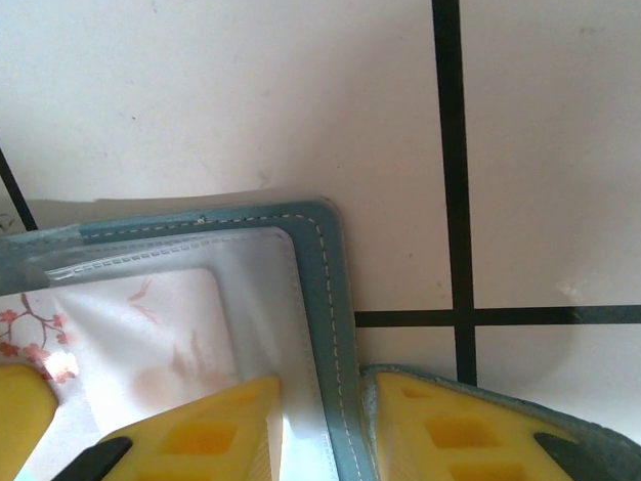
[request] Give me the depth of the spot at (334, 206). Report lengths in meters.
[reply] ~0.077m
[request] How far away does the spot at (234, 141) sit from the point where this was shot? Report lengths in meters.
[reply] ~0.077m
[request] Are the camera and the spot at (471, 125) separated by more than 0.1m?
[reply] no
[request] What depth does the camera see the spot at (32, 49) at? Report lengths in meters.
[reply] ~0.080m
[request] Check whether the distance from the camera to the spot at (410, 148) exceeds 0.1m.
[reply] no
